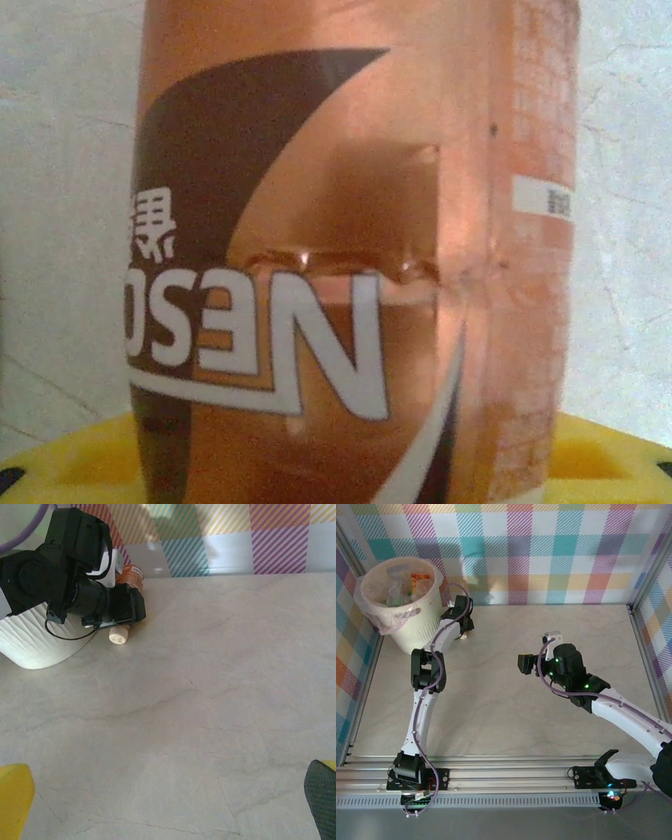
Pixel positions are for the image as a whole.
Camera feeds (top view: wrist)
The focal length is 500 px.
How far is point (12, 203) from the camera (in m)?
0.103
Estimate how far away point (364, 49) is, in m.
0.055
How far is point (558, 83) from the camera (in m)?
0.065
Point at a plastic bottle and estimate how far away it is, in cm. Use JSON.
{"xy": [354, 174], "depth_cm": 5.4}
